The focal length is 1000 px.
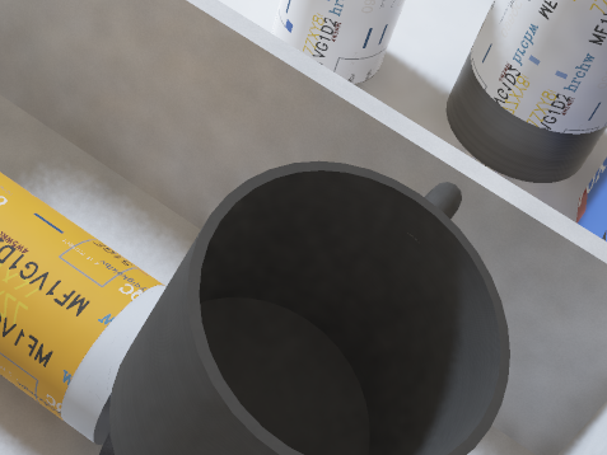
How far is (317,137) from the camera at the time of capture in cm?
39.4

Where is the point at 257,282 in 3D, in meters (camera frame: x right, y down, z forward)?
(-0.015, 0.019, 0.335)

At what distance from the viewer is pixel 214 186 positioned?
17.58 inches

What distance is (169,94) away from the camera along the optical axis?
0.43m

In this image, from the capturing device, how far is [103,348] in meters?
0.35

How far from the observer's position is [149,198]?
1.560 ft

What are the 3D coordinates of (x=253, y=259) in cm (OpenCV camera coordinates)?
(-1.6, 1.0, 31.8)

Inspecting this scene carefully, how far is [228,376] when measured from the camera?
0.33 meters

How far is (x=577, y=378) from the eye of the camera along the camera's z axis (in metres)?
0.39

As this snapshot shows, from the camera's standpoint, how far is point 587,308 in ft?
1.21

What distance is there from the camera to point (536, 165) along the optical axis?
21.32 inches
